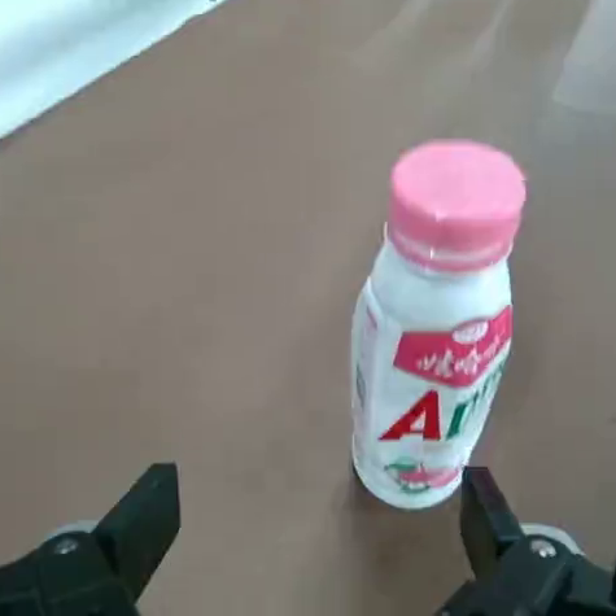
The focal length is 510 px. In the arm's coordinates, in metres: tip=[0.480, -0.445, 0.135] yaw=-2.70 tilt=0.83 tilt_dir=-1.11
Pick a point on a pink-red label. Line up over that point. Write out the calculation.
Pink-red label: pixel (453, 357)
Going straight down, the gripper lands at: (343, 577)
Error right in the image: about 0.044 m
Error up in the image: about 0.037 m
Image right, in the arm's axes = (cos(yaw), sin(yaw)) = (cos(-2.70), sin(-2.70)) = (-0.904, -0.427)
Image up, in the arm's axes = (-sin(yaw), cos(yaw)) = (0.427, -0.904)
Move = error right * image right + error up * image up = 0.044 * (-0.904, -0.427) + 0.037 * (0.427, -0.904) = (-0.024, -0.052) m
New position = tip + move = (0.480, -0.445) + (-0.024, -0.052) = (0.456, -0.497) m
Length of the move = sqrt((-0.024)^2 + (-0.052)^2) = 0.057 m
Already lined up (within 0.02 m)? 0.057 >= 0.02, so no
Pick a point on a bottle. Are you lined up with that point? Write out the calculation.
Bottle: pixel (432, 317)
Going straight down, the gripper lands at: (343, 577)
Error right in the image: about 0.035 m
Error up in the image: about 0.042 m
Image right, in the arm's axes = (cos(yaw), sin(yaw)) = (cos(-2.70), sin(-2.70)) = (-0.904, -0.427)
Image up, in the arm's axes = (-sin(yaw), cos(yaw)) = (0.427, -0.904)
Move = error right * image right + error up * image up = 0.035 * (-0.904, -0.427) + 0.042 * (0.427, -0.904) = (-0.014, -0.053) m
New position = tip + move = (0.480, -0.445) + (-0.014, -0.053) = (0.466, -0.498) m
Length of the move = sqrt((-0.014)^2 + (-0.053)^2) = 0.055 m
Lined up (within 0.02 m)? 0.055 >= 0.02, so no
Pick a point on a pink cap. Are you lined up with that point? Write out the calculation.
Pink cap: pixel (458, 191)
Going straight down, the gripper lands at: (343, 577)
Error right in the image: about 0.041 m
Error up in the image: about 0.057 m
Image right, in the arm's axes = (cos(yaw), sin(yaw)) = (cos(-2.70), sin(-2.70)) = (-0.904, -0.427)
Image up, in the arm's axes = (-sin(yaw), cos(yaw)) = (0.427, -0.904)
Move = error right * image right + error up * image up = 0.041 * (-0.904, -0.427) + 0.057 * (0.427, -0.904) = (-0.013, -0.069) m
New position = tip + move = (0.480, -0.445) + (-0.013, -0.069) = (0.467, -0.514) m
Length of the move = sqrt((-0.013)^2 + (-0.069)^2) = 0.070 m
Lined up (within 0.02 m)? 0.070 >= 0.02, so no
